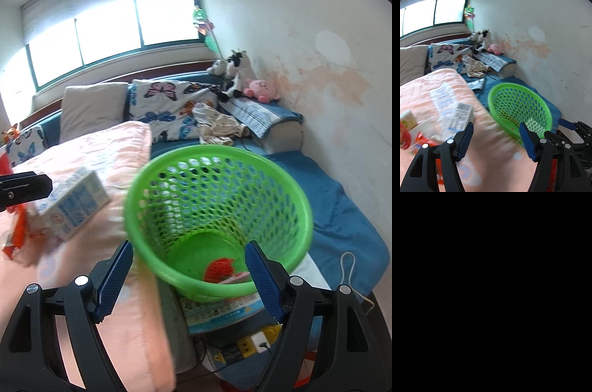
### Compute the depth of the green perforated basket at (217, 193) in camera coordinates. Report lengths in centimeters. Answer in JSON.
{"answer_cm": 40.0}

### Compute the depth of the spot at pixel (265, 275) in camera coordinates. Report lengths in centimeters. Answer in JSON.
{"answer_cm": 8.3}

### Compute the depth of the white-blue carton at (73, 204) in camera coordinates. Report lengths in centimeters. Answer in JSON.
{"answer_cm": 22.5}

### Compute the depth of the spot at pixel (271, 112) in camera coordinates. Report lengths in centimeters. Answer in JSON.
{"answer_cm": 82.2}

### Compute the depth of the red wrapper at (219, 270) in camera coordinates. Report lengths in centimeters. Answer in JSON.
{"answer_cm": 37.6}

### Compute the depth of the spot at pixel (258, 223) in camera coordinates. Report lengths in centimeters. Answer in JSON.
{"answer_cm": 37.2}

